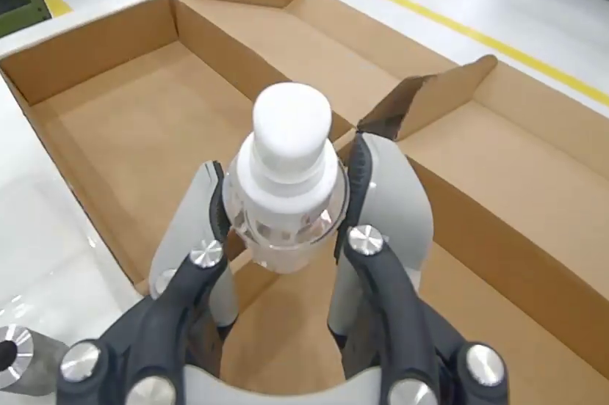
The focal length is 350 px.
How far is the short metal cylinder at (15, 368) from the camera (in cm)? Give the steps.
True span ≈ 3.7 cm
Edge pixels: (8, 392), (27, 328)
Apparent span = √((27 - 8)² + (392 - 328)²) = 67 px
Depth = focal length × true span / apparent span = 350 × 3.7 / 67 = 19.3 cm
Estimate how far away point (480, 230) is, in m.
0.267
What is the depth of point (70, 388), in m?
0.063
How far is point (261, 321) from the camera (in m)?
0.268
